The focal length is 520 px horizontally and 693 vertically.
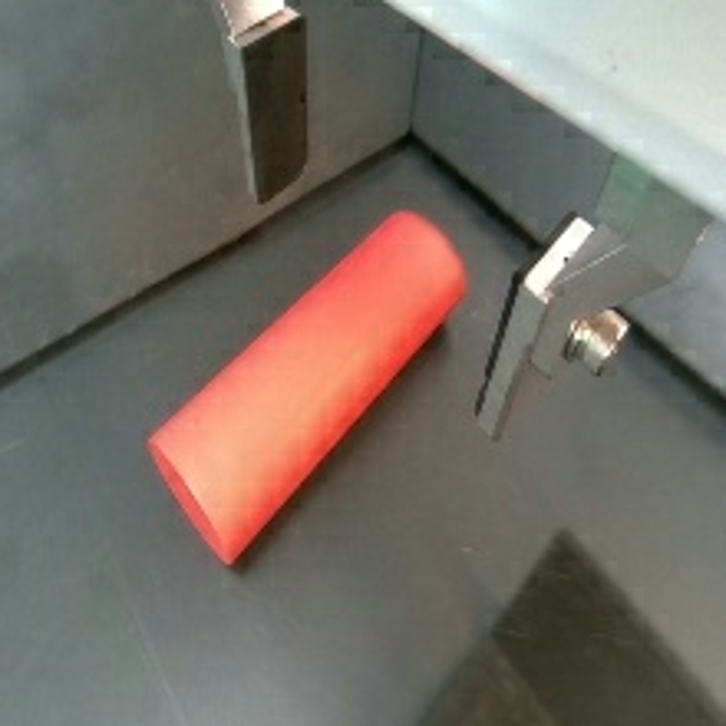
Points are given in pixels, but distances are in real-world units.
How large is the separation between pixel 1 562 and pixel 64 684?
0.169ft

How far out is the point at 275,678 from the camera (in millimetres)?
185

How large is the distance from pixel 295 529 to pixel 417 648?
61mm

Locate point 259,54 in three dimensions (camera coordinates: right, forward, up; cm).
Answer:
(-3.0, 14.7, 6.6)

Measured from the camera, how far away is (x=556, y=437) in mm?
244

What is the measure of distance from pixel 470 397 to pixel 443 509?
0.162 feet

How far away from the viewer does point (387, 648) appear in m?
0.19

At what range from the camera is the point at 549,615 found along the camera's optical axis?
17.8cm

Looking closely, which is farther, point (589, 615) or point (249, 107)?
point (589, 615)

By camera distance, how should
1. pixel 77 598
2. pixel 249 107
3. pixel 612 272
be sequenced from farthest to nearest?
pixel 77 598, pixel 249 107, pixel 612 272

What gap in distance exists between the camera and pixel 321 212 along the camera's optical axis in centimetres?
32.0

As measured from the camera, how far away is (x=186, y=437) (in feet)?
0.63

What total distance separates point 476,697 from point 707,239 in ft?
0.66

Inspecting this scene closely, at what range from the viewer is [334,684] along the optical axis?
0.18 metres

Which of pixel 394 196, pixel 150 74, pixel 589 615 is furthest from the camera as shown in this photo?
pixel 394 196

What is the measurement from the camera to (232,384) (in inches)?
8.15

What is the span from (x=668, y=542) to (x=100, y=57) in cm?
31.6

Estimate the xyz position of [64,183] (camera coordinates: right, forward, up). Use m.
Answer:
(-0.148, 0.251, 0.067)

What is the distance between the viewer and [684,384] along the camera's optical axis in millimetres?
262

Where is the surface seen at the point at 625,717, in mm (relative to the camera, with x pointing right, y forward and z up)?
(83, 164, -85)

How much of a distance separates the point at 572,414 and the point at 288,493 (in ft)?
0.46

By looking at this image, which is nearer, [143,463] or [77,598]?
[77,598]

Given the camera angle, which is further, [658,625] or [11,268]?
[11,268]
